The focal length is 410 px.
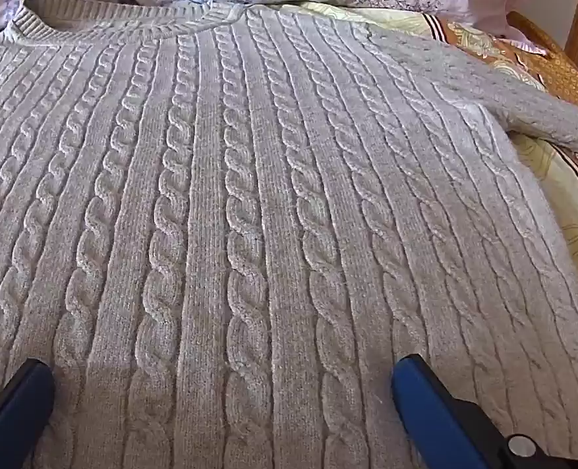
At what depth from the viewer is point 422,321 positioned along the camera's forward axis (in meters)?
0.13

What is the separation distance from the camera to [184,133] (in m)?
0.19

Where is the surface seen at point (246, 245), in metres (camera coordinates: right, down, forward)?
(-0.015, 0.004, 0.142)

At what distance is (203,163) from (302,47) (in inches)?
6.59

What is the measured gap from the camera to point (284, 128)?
0.20 metres

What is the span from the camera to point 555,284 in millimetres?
144

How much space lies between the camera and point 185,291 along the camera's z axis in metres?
0.12

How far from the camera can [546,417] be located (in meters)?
0.10

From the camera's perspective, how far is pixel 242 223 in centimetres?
14.8

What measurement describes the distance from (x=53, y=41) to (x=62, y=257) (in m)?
0.27

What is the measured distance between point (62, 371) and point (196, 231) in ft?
0.22

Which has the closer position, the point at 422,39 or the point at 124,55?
the point at 124,55

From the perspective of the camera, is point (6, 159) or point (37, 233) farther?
point (6, 159)

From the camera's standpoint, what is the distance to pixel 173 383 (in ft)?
0.34

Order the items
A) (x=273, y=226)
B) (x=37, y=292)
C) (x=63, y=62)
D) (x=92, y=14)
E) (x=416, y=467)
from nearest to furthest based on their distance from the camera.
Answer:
(x=416, y=467), (x=37, y=292), (x=273, y=226), (x=63, y=62), (x=92, y=14)

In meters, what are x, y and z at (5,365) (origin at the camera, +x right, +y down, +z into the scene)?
(-0.085, 0.040, 0.096)

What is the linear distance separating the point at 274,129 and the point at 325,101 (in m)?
0.05

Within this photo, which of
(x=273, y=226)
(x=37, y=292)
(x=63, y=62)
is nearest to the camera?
(x=37, y=292)

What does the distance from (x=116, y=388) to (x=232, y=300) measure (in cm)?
4.5

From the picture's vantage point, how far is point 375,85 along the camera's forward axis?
24.9 centimetres

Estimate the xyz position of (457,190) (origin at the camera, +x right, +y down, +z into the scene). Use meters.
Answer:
(0.081, -0.021, 0.180)

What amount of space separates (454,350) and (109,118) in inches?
7.56
